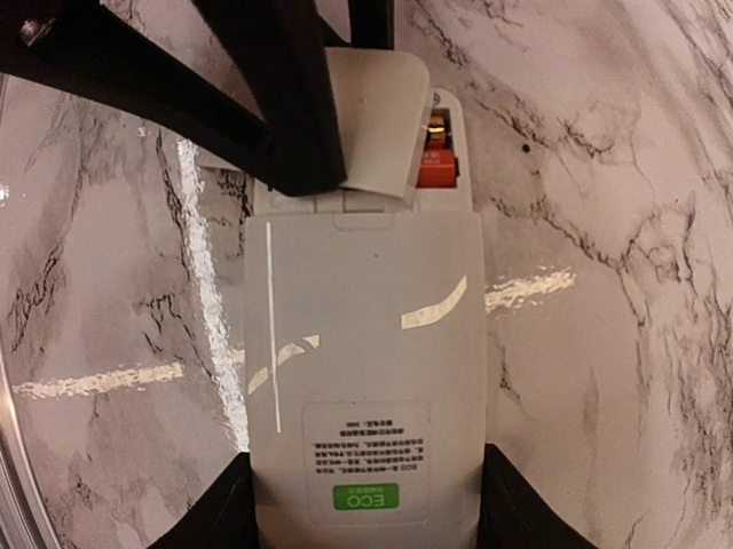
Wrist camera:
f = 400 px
**Compute the depth of the spot at pixel (403, 205) in camera coordinates.**
8.7 cm

**What's the z-distance of the spot at pixel (292, 345) from the camera?**
8.3 cm

**Range to the spot at pixel (485, 223)?**
10.3 cm

**What distance separates the spot at pixel (201, 406) from the camera?**
9.9 cm

**Say how far the spot at pixel (292, 345) is from the spot at pixel (197, 335).**
3.5 cm

